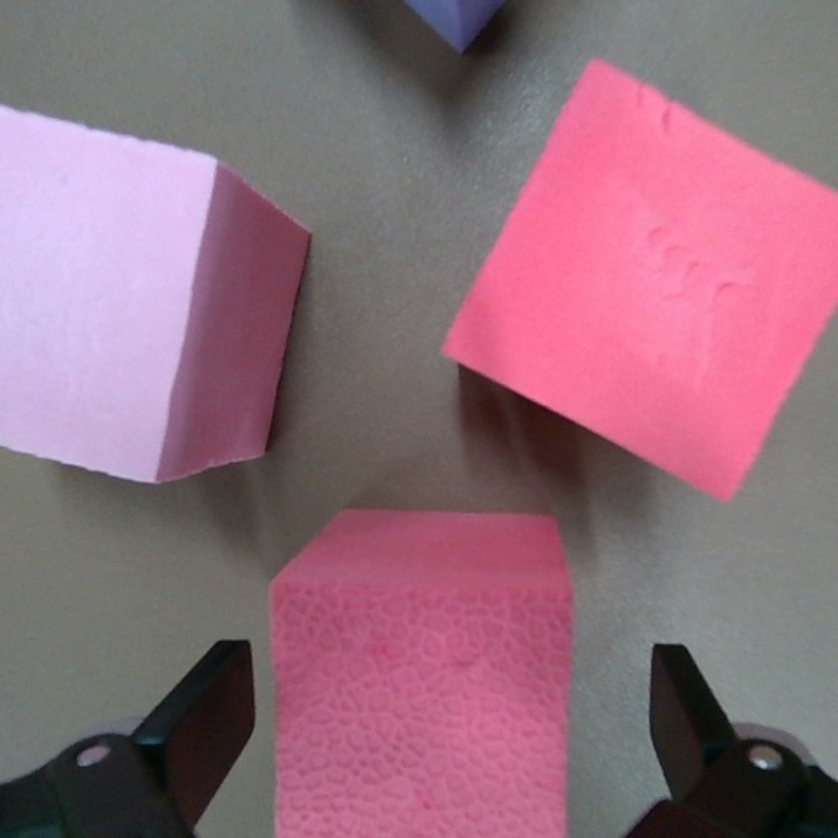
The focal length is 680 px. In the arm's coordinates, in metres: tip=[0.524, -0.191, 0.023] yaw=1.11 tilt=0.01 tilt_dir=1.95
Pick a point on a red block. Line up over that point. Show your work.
Red block: at (421, 655)
Going straight down, the gripper lands at: (451, 682)
Error right in the image: about -0.004 m
Error up in the image: about 0.021 m
Image right, in the arm's axes = (cos(yaw), sin(yaw)) = (cos(1.11), sin(1.11)) = (0.445, 0.896)
Image up, in the arm's axes = (-sin(yaw), cos(yaw)) = (-0.896, 0.445)
Move = error right * image right + error up * image up = -0.004 * (0.445, 0.896) + 0.021 * (-0.896, 0.445) = (-0.021, 0.006) m
Target = tip + move = (0.524, -0.191) + (-0.021, 0.006) = (0.503, -0.185) m
Distance to move = sqrt((-0.021)^2 + 0.006^2) = 0.022 m
Lined up to begin with (within 0.02 m)? 0.022 >= 0.02, so no
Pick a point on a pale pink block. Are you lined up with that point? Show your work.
Pale pink block: at (96, 288)
Going straight down, the gripper lands at: (451, 682)
Error right in the image: about -0.060 m
Error up in the image: about 0.092 m
Image right, in the arm's axes = (cos(yaw), sin(yaw)) = (cos(1.11), sin(1.11)) = (0.445, 0.896)
Image up, in the arm's axes = (-sin(yaw), cos(yaw)) = (-0.896, 0.445)
Move = error right * image right + error up * image up = -0.060 * (0.445, 0.896) + 0.092 * (-0.896, 0.445) = (-0.109, -0.013) m
Target = tip + move = (0.524, -0.191) + (-0.109, -0.013) = (0.415, -0.204) m
Distance to move = sqrt((-0.109)^2 + (-0.013)^2) = 0.110 m
Lined up (within 0.02 m)? 0.110 >= 0.02, so no
